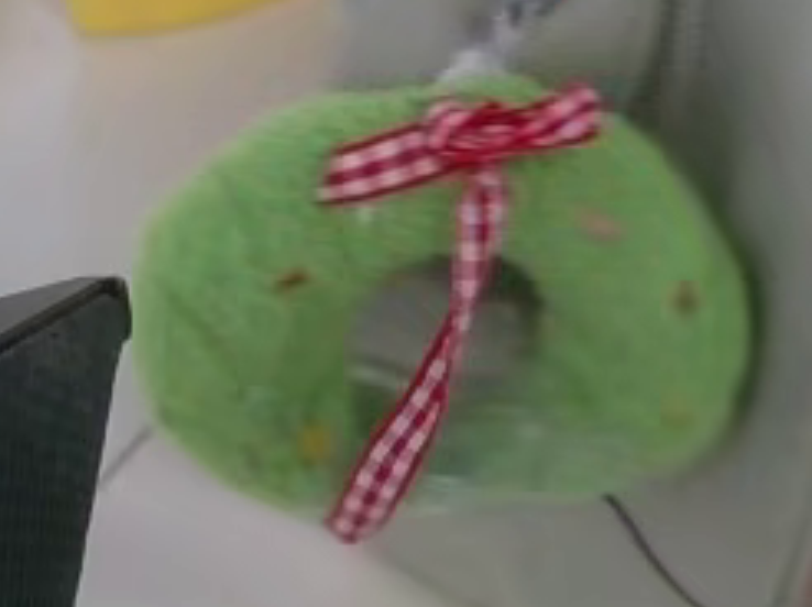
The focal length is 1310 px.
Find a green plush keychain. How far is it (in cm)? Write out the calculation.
Position in the image: (483, 169)
Opposite edges: (459, 60), (735, 409)
Size in the image = √((735 − 459)² + (409 − 60)²) = 445 px
Physical size ≈ 5.2 cm
Distance = focal length × physical size / size in the image = 1310 × 5.2 / 445 = 15.3 cm
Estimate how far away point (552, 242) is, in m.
0.144
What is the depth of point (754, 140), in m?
0.156
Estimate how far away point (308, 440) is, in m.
0.148
